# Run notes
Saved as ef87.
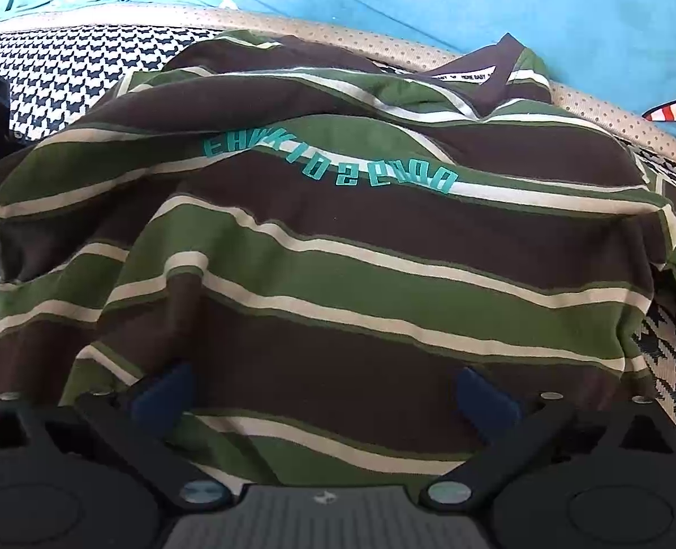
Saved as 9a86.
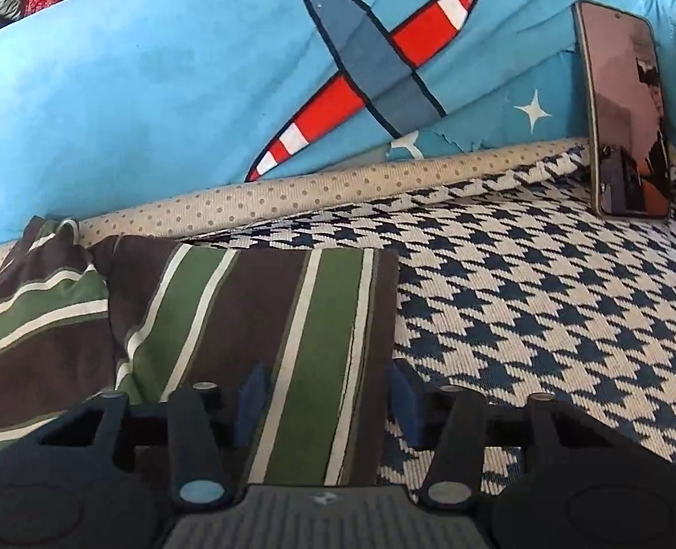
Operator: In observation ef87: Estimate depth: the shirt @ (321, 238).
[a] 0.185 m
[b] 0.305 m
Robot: a
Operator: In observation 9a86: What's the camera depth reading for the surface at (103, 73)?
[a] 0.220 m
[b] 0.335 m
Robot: a
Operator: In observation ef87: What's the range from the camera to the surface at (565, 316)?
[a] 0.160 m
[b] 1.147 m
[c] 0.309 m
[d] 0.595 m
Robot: a
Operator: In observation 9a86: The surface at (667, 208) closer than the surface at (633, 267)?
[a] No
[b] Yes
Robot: a
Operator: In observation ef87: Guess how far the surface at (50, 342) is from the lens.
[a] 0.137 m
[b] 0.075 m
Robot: a
